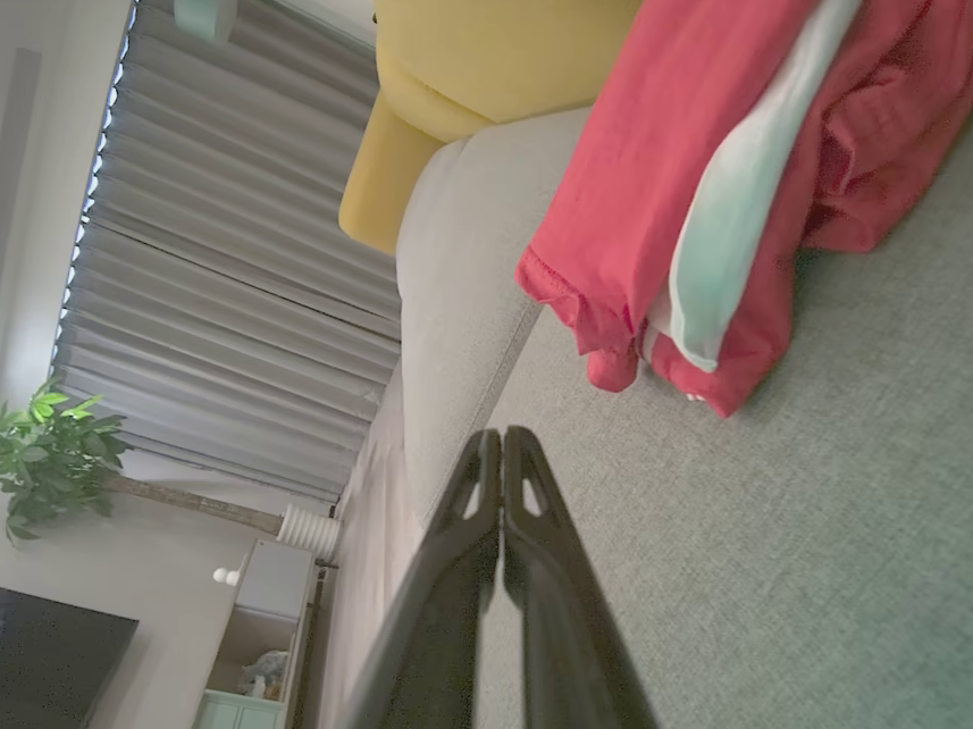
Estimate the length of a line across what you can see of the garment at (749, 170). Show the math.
Actual span ≈ 9.3 cm
Edge pixels: (677, 347), (817, 5)
Apparent span = √((817 - 677)² + (347 - 5)²) = 370 px
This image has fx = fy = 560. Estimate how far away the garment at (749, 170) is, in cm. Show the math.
Distance from the camera = focal length × actual span / apparent span = 560 × 9.3 / 370 = 14.1 cm
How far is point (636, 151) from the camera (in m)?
0.194
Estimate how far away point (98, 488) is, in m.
3.049
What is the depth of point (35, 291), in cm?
321.2
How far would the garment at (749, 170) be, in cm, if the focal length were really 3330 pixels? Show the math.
Distance from the camera = focal length × actual span / apparent span = 3330 × 9.3 / 370 = 83.7 cm
